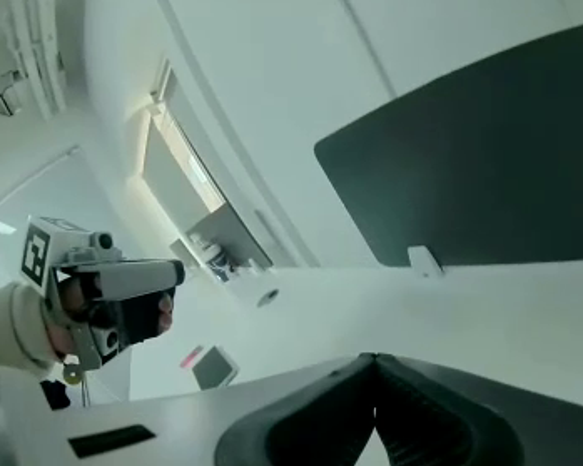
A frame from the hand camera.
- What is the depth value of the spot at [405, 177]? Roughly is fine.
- 29 centimetres
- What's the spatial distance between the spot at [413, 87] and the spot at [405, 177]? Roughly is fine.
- 16 centimetres
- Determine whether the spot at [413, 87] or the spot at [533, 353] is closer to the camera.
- the spot at [533, 353]
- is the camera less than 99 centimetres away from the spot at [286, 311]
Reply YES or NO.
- YES
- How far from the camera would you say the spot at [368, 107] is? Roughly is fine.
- 38 centimetres
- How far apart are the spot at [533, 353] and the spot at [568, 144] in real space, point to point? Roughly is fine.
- 22 centimetres
